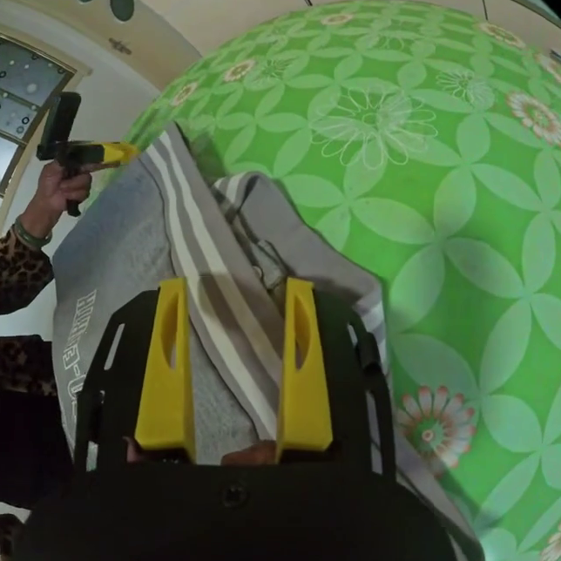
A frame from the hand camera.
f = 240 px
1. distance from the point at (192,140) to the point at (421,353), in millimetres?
343 millimetres
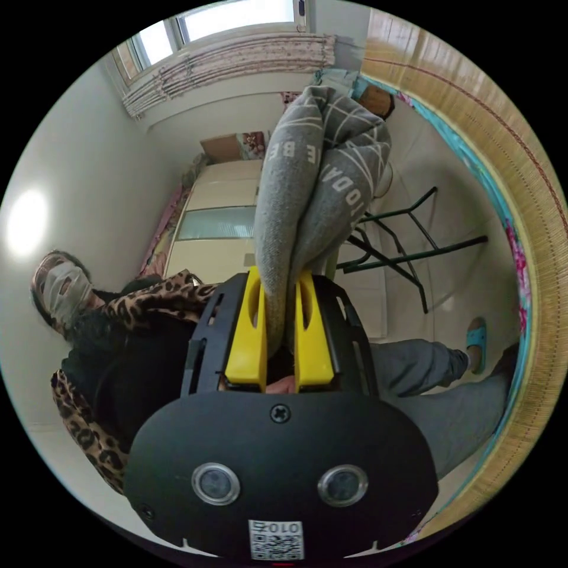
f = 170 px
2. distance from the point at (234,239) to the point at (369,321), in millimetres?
1706 millimetres
